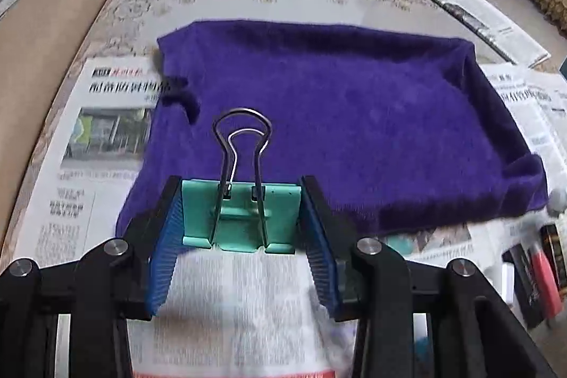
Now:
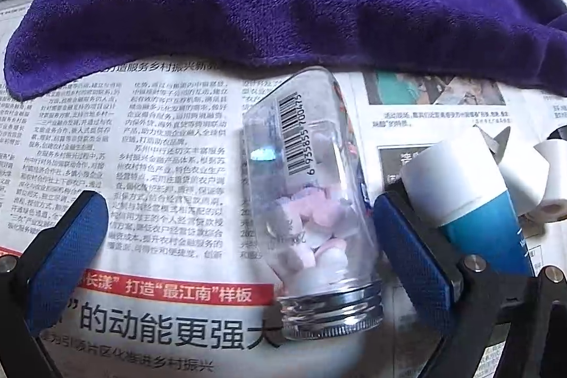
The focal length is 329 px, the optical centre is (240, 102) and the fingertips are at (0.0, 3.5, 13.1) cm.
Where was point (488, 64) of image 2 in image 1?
[462, 215]
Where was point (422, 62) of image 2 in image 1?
[417, 226]
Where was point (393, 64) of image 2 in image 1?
[398, 230]
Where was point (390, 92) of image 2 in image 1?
[395, 249]
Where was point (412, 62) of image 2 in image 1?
[410, 227]
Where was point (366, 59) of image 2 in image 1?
[382, 232]
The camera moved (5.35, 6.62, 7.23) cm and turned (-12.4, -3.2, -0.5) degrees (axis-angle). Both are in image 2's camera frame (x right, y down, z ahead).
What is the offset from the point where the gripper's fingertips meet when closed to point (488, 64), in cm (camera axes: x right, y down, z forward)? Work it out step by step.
Same point in image 1: (462, 215)
Lens distortion: too large to triangulate
Estimated depth ≈ 13.6 cm
Right of the camera ≈ 13.1 cm
Down from the camera ≈ -2.0 cm
From the fingertips = (right, down, depth) - fingertips = (13.1, -2.0, 13.6) - (0.0, 3.5, 13.1) = (13.1, -5.5, 0.5) cm
If I closed now, would that point be between the fingertips? no
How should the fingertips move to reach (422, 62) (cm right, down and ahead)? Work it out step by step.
Same point in image 1: (417, 226)
Lens distortion: too large to triangulate
Estimated depth ≈ 13.9 cm
Right of the camera ≈ 8.7 cm
Down from the camera ≈ -1.9 cm
From the fingertips = (right, down, depth) - fingertips = (8.7, -1.9, 13.9) - (0.0, 3.5, 13.1) = (8.7, -5.4, 0.8) cm
If I closed now, would that point be between the fingertips? no
